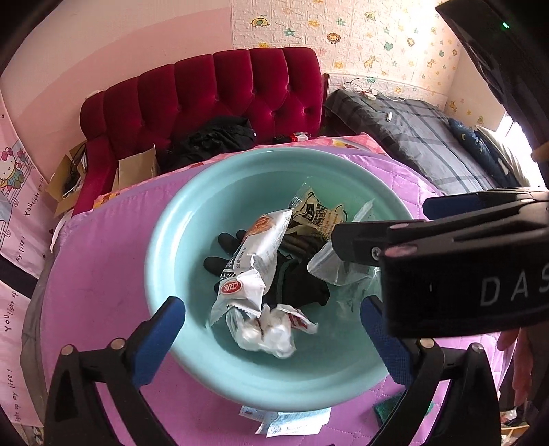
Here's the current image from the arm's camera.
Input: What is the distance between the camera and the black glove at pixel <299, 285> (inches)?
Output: roughly 8.2 inches
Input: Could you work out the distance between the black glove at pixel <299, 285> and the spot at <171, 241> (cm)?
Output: roughly 13.5 centimeters
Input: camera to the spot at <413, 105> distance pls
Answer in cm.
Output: roughly 107.8 centimeters
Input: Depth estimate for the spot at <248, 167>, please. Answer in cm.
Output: roughly 24.6 centimeters
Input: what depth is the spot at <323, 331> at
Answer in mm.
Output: roughly 212 millimeters
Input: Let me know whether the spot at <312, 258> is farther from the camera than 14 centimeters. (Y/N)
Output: Y
